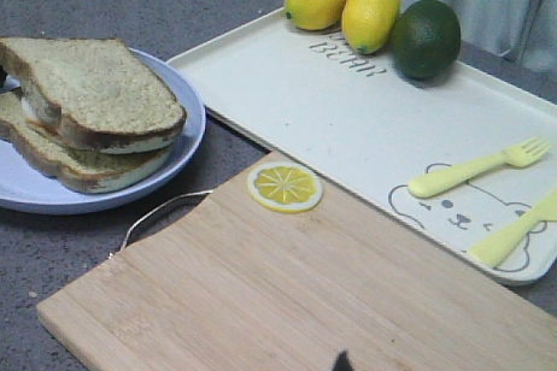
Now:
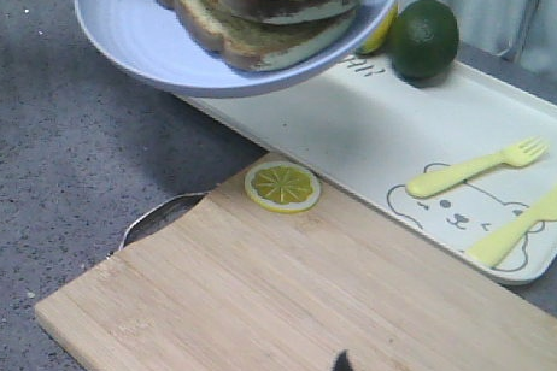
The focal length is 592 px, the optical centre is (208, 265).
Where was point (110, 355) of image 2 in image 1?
[112, 355]
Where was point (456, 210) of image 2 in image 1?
[458, 210]
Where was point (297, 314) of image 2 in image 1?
[299, 314]
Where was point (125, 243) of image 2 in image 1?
[128, 243]
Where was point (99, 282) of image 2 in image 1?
[101, 281]
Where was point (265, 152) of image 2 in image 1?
[267, 152]
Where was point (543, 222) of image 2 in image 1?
[545, 222]
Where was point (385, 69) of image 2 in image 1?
[387, 69]
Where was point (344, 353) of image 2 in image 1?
[344, 353]
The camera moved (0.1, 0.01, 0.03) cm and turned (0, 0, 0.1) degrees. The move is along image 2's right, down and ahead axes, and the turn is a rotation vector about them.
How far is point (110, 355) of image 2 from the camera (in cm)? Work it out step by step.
In image 1: (112, 355)
Lens distortion: small
Corrected for the turn = (112, 355) rotated by (0, 0, -0.1) degrees = (112, 355)
Disparity in x = 112 - 110 = 2 px, too small to triangulate
Depth by eye ≈ 34.4 cm
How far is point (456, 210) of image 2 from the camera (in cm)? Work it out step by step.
In image 1: (458, 210)
Lens distortion: small
Corrected for the turn = (458, 210) rotated by (0, 0, -0.1) degrees = (458, 210)
Disparity in x = 458 - 456 = 2 px, too small to triangulate
Depth by eye ≈ 47.9 cm
